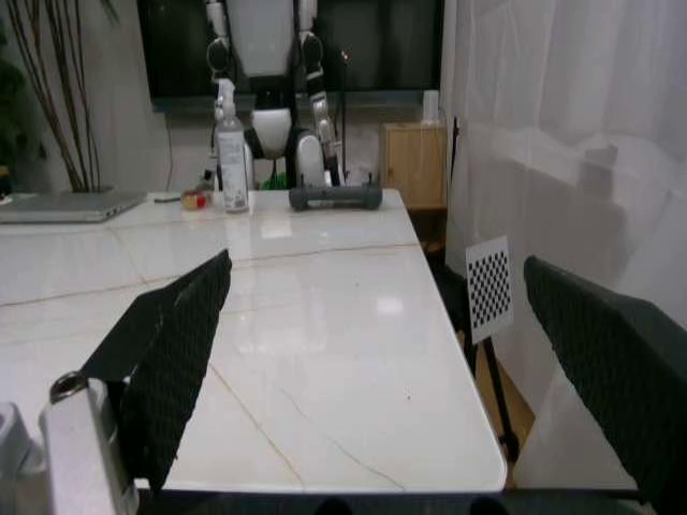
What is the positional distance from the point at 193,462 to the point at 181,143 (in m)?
2.708

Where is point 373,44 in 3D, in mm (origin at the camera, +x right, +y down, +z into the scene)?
(209, -1031, 2261)

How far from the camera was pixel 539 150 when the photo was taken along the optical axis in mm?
1243

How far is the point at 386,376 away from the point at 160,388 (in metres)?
0.275

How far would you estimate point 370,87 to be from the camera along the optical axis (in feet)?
7.643

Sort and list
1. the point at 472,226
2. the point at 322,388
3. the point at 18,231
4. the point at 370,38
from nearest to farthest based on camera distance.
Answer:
1. the point at 322,388
2. the point at 18,231
3. the point at 472,226
4. the point at 370,38

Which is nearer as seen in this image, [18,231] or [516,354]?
[18,231]

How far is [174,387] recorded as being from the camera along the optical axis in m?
0.084

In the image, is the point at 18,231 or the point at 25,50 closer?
the point at 18,231

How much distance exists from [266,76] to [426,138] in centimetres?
139.0

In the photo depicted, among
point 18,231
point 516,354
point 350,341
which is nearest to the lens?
point 350,341

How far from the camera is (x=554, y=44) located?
3.798 feet

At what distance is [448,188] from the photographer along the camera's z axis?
2.239m

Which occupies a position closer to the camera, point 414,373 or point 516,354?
point 414,373

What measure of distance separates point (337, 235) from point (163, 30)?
2267 millimetres

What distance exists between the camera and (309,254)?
0.585m

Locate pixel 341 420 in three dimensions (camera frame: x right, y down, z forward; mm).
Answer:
(1, 103, 289)

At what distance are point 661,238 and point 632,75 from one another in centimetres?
37.1

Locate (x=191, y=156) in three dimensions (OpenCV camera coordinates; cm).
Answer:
(-114.0, -56.7, 263.7)

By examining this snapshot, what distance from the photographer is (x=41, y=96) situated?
7.290ft

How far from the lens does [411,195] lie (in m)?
2.300

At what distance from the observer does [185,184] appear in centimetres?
266.9

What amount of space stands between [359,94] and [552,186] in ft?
4.796
